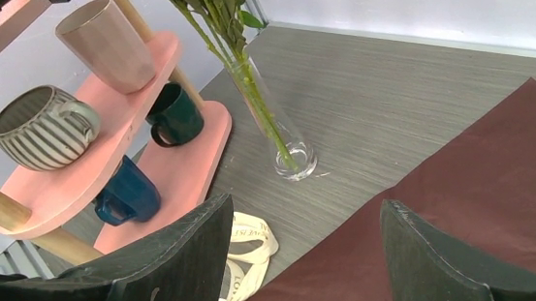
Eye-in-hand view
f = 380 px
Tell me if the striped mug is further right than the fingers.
no

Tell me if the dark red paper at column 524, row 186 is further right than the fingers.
yes

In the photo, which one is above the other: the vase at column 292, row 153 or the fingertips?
the vase at column 292, row 153

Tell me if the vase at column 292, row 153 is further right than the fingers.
no

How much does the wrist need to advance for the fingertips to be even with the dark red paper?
19.1cm

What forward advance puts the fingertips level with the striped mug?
22.2cm

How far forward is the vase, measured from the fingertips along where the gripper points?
30.1cm

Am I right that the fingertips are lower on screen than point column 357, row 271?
no

